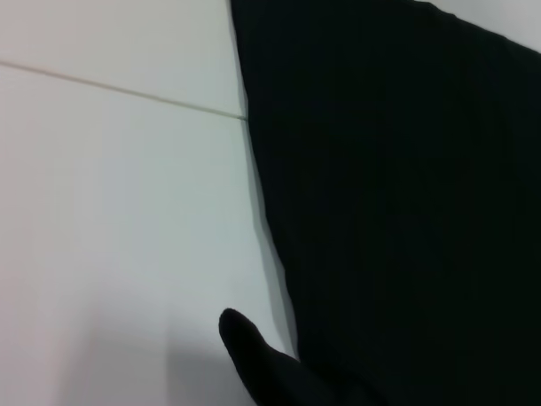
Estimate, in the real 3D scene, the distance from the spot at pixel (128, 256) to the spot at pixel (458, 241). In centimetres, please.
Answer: About 23.2cm, straight-line.
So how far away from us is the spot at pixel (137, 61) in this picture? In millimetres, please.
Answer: 352mm.
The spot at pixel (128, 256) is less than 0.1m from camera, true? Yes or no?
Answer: no
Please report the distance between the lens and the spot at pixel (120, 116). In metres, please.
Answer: Estimated at 0.318m.
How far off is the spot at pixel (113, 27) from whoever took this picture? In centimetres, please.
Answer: 36.1cm from the camera.
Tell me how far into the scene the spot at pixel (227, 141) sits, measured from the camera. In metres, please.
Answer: 0.347m or so.
